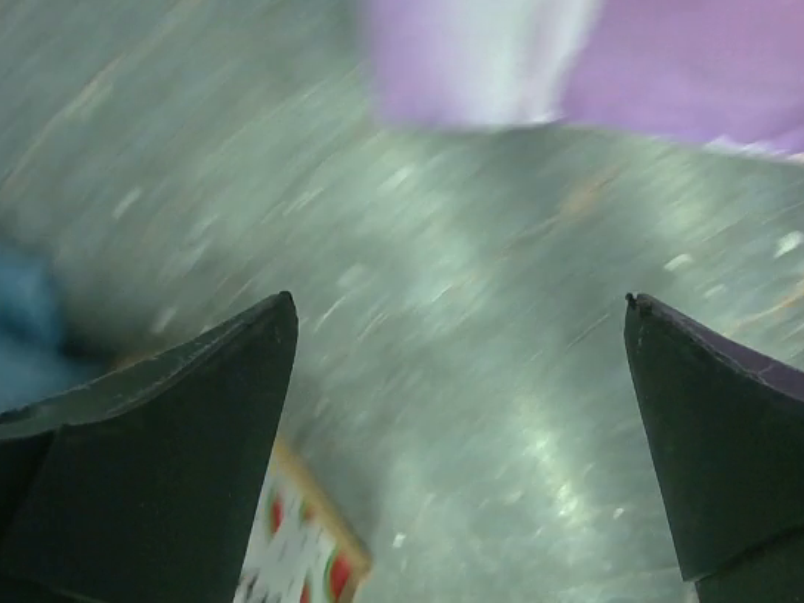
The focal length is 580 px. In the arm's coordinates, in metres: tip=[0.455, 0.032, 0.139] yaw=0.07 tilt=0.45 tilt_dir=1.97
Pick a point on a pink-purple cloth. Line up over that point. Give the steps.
Pink-purple cloth: pixel (739, 22)
Spot straight below the gripper: (503, 165)
Gap right in the image ≈ 0.075 m
Gap up in the image ≈ 0.067 m
Image right, in the arm's axes = (cos(yaw), sin(yaw)) = (cos(0.07), sin(0.07)) = (0.998, 0.070)
Image up, in the arm's axes = (-sin(yaw), cos(yaw)) = (-0.070, 0.998)
Move = gap right · image right + gap up · image up = 0.075 · (0.998, 0.070) + 0.067 · (-0.070, 0.998) = (0.070, 0.072) m
New position = tip + move = (0.455, 0.032) + (0.070, 0.072) = (0.525, 0.104) m
Length of the move = √(0.070² + 0.072²) = 0.100 m
Lined up before the move (within 0.02 m)? 0.100 ≥ 0.02, so no
